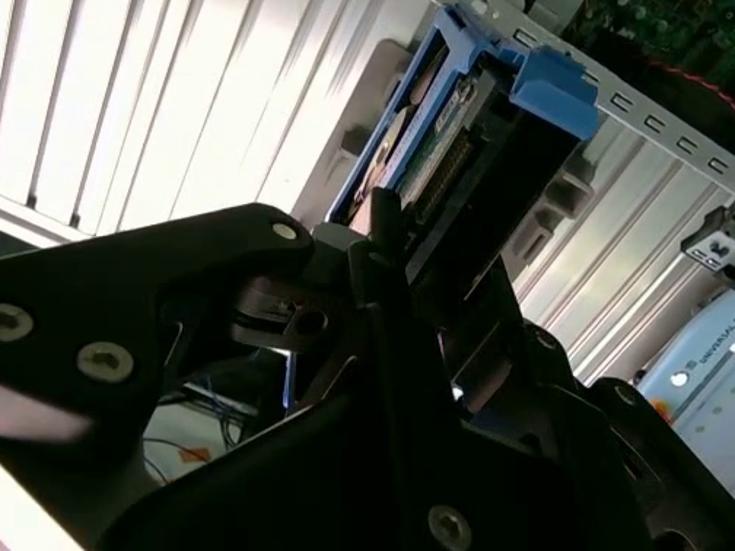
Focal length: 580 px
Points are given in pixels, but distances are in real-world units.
d(the spot at pixel x=234, y=391, the spot at pixel x=665, y=129): 133.2 centimeters.
farther from lens, the spot at pixel x=651, y=219 or the spot at pixel x=645, y=117: The spot at pixel x=651, y=219.
farther object (the spot at pixel x=234, y=391 | the spot at pixel x=239, y=140): The spot at pixel x=234, y=391.
the spot at pixel x=16, y=308 camera range: 7.3 centimeters.
spatial distance the spot at pixel x=16, y=308 to the spot at pixel x=645, y=117: 29.6 centimeters.
foreground pick, the spot at pixel x=689, y=174 vs the spot at pixel x=665, y=129: The spot at pixel x=665, y=129.
